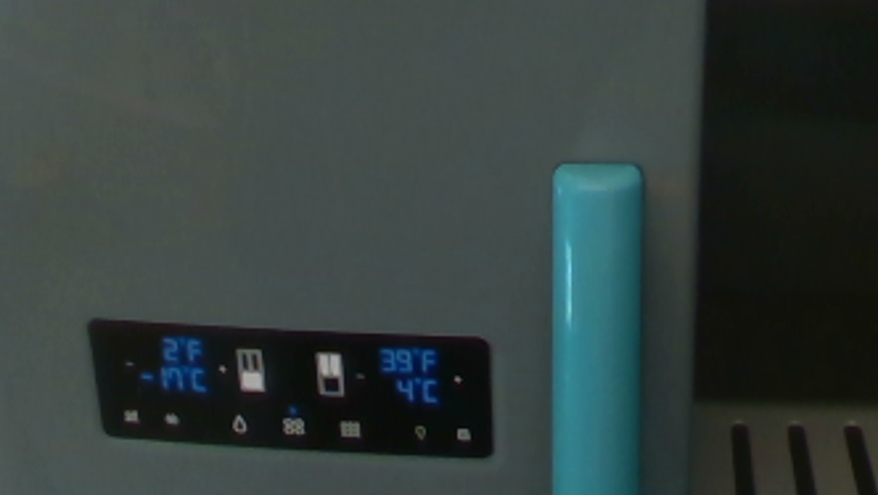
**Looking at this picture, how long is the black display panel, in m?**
That's around 0.081 meters.

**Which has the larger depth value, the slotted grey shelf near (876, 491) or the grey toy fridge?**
I'd go with the slotted grey shelf.

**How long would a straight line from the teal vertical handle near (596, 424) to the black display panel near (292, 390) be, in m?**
The distance is about 0.064 meters.

